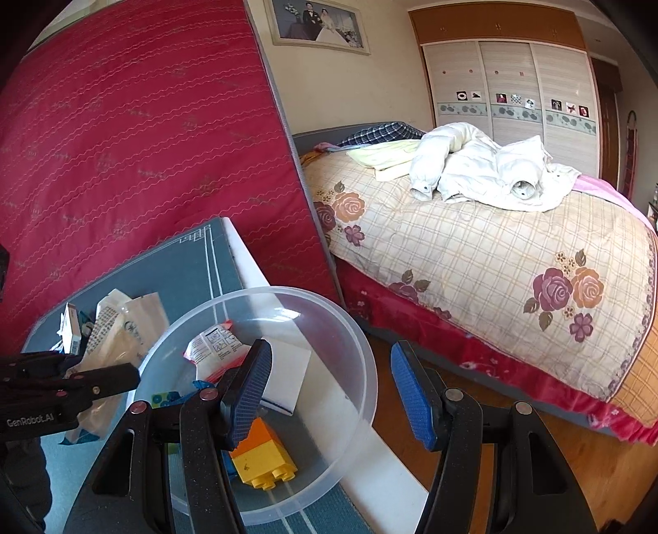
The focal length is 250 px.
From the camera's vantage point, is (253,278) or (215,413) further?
(253,278)

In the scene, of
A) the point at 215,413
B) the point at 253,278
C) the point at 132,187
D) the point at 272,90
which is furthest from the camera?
the point at 272,90

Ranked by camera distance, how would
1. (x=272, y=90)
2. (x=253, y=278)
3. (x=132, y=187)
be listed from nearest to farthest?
1. (x=253, y=278)
2. (x=132, y=187)
3. (x=272, y=90)

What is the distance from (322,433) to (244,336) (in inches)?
5.43

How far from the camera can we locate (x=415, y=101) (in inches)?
93.60

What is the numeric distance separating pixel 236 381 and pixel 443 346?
85.8 centimetres

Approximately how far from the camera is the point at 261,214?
2.532 feet

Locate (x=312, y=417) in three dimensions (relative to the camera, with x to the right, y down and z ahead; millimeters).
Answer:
(-13, 108, 177)

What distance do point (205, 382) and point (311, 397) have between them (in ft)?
0.305

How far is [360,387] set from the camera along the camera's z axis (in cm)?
16.2

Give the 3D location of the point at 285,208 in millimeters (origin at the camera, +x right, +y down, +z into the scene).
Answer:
(-144, -233, 806)

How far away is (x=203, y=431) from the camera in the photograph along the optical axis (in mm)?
56

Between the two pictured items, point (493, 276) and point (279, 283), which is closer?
point (493, 276)

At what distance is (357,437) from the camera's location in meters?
0.129

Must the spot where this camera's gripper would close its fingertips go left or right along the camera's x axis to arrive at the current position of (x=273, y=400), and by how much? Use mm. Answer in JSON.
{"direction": "left", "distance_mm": 42}

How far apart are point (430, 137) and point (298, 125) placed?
113.2 cm

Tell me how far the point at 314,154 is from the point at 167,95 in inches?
33.36

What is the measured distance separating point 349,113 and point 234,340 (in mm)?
2189

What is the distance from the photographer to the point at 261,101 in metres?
0.694

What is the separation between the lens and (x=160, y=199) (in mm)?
616

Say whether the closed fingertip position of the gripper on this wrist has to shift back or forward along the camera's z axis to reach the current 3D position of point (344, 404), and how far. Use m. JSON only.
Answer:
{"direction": "forward", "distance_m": 0.054}

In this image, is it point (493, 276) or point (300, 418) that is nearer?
point (300, 418)

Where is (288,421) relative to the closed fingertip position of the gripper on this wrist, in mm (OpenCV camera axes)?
(-33, 76, 46)

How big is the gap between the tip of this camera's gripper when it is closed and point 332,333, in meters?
0.093

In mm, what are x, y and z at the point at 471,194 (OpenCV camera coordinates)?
(464, -276, 699)

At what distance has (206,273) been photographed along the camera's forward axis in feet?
1.270

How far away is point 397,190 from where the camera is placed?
88.2cm
